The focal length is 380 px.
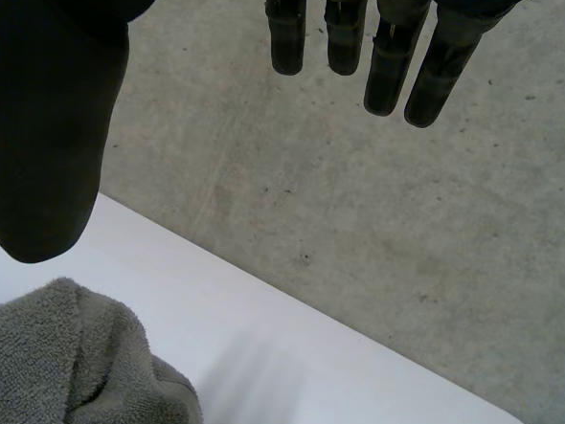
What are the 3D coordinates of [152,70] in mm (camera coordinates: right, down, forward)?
(-237, -258, 672)

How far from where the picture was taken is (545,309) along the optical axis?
58.5cm

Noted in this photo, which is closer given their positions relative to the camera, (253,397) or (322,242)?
(253,397)

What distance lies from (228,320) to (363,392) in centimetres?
21.1

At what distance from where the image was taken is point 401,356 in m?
0.643

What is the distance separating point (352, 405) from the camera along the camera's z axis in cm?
49.6

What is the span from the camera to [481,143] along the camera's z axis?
0.568m

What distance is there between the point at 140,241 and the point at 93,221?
0.084 m

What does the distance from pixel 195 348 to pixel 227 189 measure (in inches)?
11.82

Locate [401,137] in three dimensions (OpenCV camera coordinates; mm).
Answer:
(185, -117, 593)

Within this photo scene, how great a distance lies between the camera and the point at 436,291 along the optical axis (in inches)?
24.36

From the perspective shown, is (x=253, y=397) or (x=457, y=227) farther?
(x=457, y=227)

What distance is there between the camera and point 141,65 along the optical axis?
0.676 metres

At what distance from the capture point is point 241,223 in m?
0.680

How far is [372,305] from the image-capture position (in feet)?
2.126

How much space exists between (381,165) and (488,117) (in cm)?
16.6
